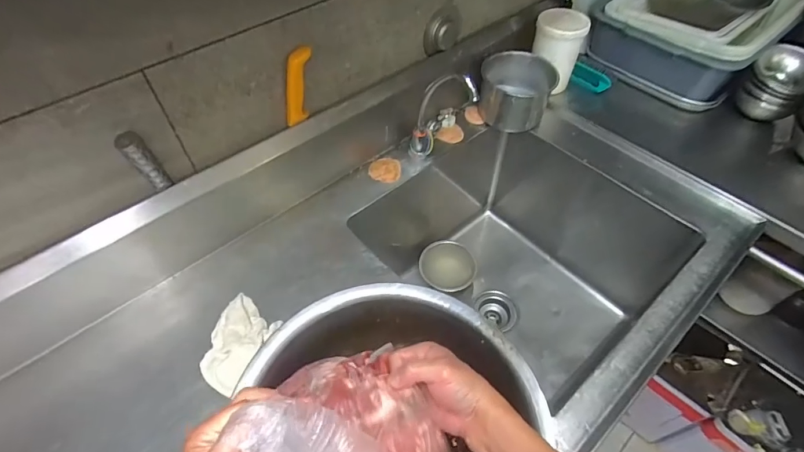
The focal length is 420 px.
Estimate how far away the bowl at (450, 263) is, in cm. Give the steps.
Edge pixels: (418, 266), (476, 266)
True span ≈ 16.3 cm
Span in the image = 476 − 418 = 58 px
Distance from the camera = focal length × true span ÷ span in the image = 420 × 16.3 ÷ 58 = 118.0 cm
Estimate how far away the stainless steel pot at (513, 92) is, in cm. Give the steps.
Edge pixels: (518, 51), (518, 132)
True span ≈ 20.0 cm
Span in the image = 132 − 51 = 81 px
Distance from the camera = focal length × true span ÷ span in the image = 420 × 20.0 ÷ 81 = 103.7 cm
